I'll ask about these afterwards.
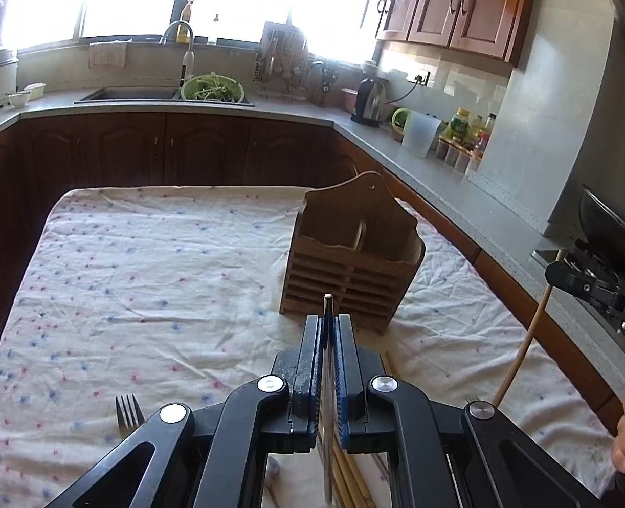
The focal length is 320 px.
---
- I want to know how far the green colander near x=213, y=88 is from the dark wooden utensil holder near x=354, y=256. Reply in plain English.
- roughly 133.6 cm
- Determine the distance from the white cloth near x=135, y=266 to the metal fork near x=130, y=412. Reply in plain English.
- It comes to 22.6 cm.
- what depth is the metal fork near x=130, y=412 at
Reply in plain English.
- Approximately 23.1 cm.
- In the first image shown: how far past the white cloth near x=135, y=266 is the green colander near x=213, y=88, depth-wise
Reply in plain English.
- The green colander near x=213, y=88 sits 89.6 cm further back.
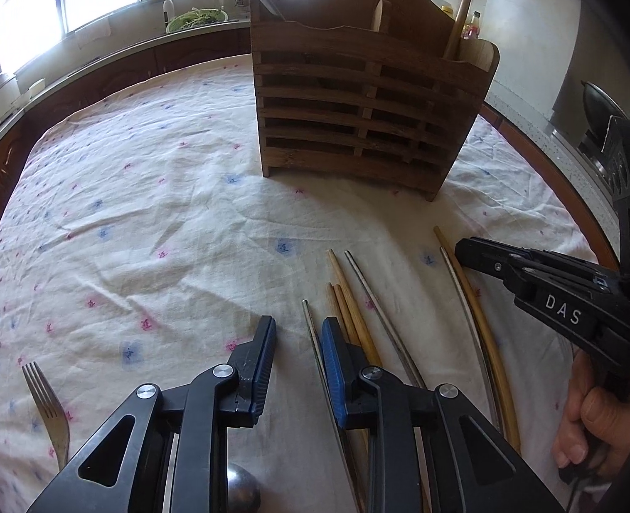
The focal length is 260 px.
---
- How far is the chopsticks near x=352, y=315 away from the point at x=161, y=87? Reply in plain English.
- Just about 41.6 cm.
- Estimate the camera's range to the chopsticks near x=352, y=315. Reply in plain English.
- It's about 13.3 cm away.
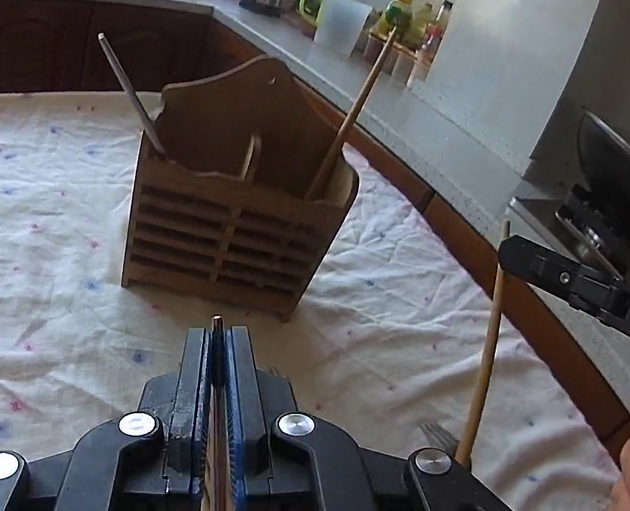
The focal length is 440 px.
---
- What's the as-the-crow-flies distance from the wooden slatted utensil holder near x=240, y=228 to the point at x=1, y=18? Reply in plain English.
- Somewhere around 108.1 cm.
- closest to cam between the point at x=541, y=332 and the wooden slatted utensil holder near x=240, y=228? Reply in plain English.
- The wooden slatted utensil holder near x=240, y=228 is the nearer one.
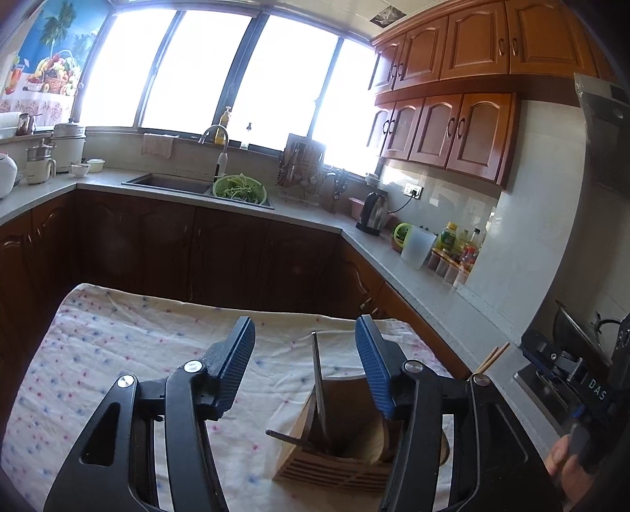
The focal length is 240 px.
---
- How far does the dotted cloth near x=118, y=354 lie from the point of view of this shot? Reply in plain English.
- Maybe 27.0 cm.
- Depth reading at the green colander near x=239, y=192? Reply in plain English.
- The camera is 126.3 cm from the green colander near x=239, y=192.
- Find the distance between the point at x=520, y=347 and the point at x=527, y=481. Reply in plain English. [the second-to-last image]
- That's roughly 17.1 cm.
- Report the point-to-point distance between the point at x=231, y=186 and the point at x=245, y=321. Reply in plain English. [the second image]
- Roughly 10.2 cm.
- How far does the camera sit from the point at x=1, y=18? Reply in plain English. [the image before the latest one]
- About 81.9 cm from the camera.
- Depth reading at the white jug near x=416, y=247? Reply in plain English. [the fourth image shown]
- It's about 95.9 cm away.
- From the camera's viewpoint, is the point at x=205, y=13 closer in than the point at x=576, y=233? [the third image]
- No
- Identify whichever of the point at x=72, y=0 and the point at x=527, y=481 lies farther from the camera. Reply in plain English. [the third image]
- It would be the point at x=72, y=0.
